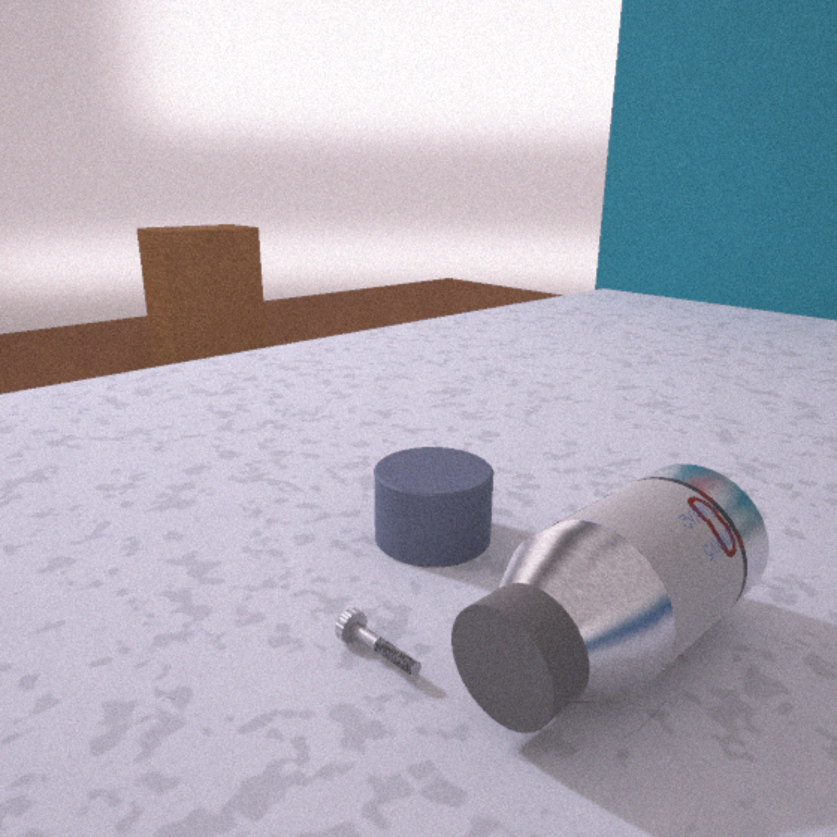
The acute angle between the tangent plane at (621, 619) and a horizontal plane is 61°.
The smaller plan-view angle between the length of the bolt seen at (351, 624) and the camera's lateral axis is 45°.
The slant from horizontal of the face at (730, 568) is 72°.
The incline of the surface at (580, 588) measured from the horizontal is 35°.
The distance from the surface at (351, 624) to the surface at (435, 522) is 1.9 inches.
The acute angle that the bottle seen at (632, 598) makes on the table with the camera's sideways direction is 43°.
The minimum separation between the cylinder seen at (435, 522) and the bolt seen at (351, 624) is 1.5 inches.
